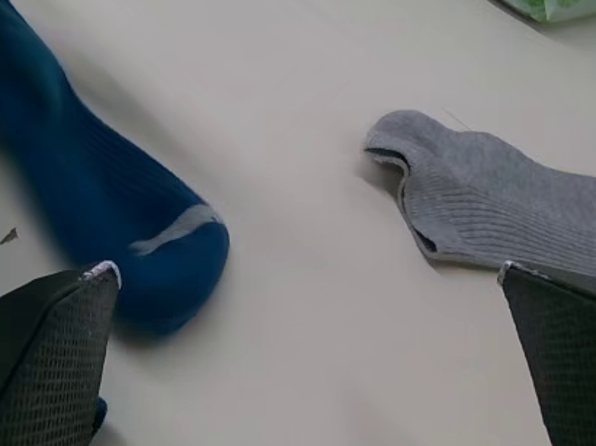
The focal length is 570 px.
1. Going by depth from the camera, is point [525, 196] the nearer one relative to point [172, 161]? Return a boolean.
False
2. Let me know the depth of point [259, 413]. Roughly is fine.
6 in
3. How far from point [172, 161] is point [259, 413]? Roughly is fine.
4 in
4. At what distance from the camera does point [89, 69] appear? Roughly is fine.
9 in
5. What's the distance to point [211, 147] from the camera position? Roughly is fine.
9 in
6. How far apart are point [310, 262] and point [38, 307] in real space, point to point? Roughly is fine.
5 in
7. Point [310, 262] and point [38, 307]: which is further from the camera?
Point [310, 262]
